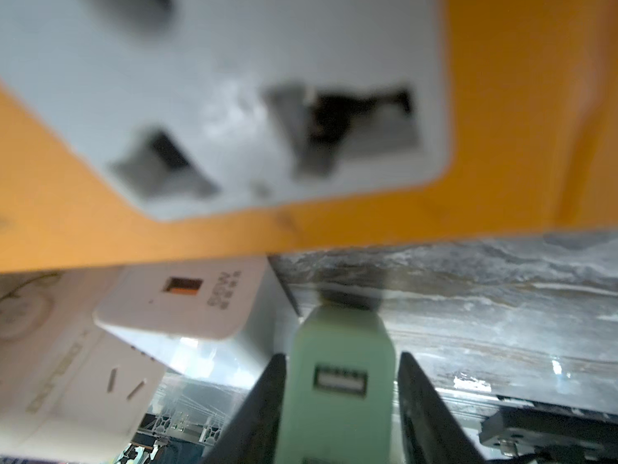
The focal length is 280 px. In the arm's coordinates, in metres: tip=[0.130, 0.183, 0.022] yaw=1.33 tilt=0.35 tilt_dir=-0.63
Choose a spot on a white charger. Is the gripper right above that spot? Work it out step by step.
White charger: pixel (208, 315)
Where the gripper would land: (355, 313)
Gap right in the picture ~ -0.039 m
Gap up in the picture ~ 0.029 m
Picture right, in the arm's axes = (cos(yaw), sin(yaw)) = (cos(1.33), sin(1.33)) = (0.238, 0.971)
Picture up, in the arm's axes = (-sin(yaw), cos(yaw)) = (-0.971, 0.238)
Move = gap right * picture right + gap up * picture up = -0.039 * (0.238, 0.971) + 0.029 * (-0.971, 0.238) = (-0.037, -0.031) m
Goal = tip + move = (0.130, 0.183) + (-0.037, -0.031) = (0.093, 0.152) m
Length of the move = sqrt((-0.037)**2 + (-0.031)**2) = 0.048 m
Lined up (within 0.02 m)? 0.048 >= 0.02, so no
